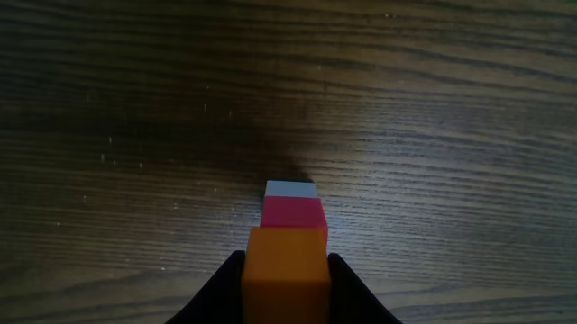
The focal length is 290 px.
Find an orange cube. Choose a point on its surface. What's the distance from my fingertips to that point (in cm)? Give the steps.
Where the fingertips would meet: at (283, 270), depth ≈ 9.7 cm
Orange cube: at (285, 283), depth ≈ 8.0 cm
Forward = object depth - fingertip depth = 8.0 - 9.7 = -1.7 cm
Right of the fingertips ≈ 0.1 cm
Down from the fingertips ≈ -0.2 cm
Straight-line distance = √(forward² + right² + down²) = √((-1.7)² + 0.1² + (-0.2)²) = 1.7 cm
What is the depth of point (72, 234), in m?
0.167
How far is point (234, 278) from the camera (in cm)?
8.0
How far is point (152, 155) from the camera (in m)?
0.155
